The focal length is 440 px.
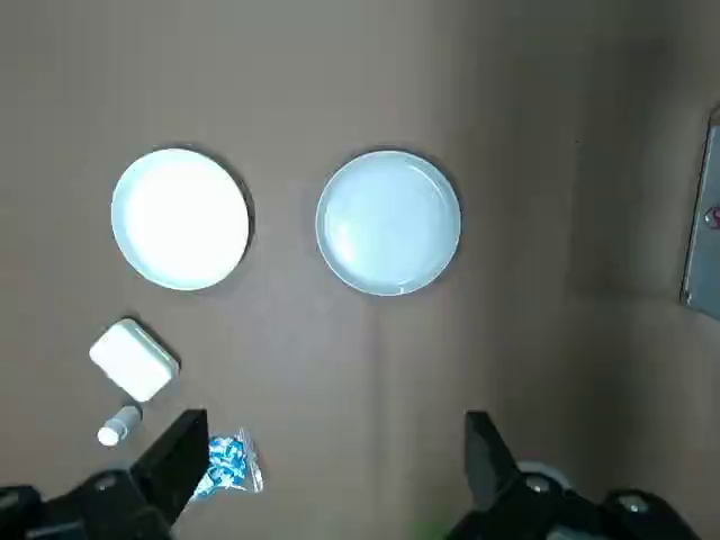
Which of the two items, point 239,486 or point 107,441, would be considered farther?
point 239,486

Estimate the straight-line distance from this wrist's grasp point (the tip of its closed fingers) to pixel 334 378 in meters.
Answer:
0.481

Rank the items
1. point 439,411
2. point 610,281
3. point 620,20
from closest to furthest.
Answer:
1. point 620,20
2. point 610,281
3. point 439,411

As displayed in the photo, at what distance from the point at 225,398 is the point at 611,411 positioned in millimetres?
558

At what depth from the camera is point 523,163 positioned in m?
0.549

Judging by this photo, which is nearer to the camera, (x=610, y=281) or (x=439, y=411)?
(x=610, y=281)

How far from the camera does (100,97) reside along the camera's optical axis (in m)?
0.555

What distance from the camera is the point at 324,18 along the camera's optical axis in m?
0.523

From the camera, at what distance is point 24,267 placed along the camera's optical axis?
61.2 cm

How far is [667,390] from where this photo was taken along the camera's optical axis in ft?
1.991

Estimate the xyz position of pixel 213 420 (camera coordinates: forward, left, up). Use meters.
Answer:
(0.652, 0.223, -0.216)

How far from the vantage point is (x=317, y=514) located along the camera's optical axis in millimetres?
680

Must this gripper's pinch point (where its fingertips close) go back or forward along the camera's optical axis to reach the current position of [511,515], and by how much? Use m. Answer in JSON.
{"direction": "back", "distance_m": 0.072}

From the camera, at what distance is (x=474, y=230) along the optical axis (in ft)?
1.871

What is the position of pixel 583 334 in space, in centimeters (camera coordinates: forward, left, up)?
(59.5, -30.3, -8.0)

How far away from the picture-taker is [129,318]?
0.617 m

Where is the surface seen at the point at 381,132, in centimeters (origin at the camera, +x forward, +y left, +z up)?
(54.9, -2.5, 18.1)

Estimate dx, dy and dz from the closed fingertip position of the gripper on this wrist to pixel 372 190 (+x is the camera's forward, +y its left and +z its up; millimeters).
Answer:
(402, -22, 160)

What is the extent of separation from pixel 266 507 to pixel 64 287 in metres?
0.447

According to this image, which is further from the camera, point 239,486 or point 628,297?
point 239,486

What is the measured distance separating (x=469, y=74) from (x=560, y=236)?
0.773ft

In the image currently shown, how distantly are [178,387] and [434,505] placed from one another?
1.402 feet

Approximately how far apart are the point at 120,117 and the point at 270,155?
200mm

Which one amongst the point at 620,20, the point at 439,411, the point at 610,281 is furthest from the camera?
the point at 439,411

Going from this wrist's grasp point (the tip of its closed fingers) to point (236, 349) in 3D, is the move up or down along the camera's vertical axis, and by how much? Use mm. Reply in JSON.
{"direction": "down", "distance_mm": 54}

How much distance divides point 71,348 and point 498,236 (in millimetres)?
630

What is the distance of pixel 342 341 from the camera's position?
0.614 m
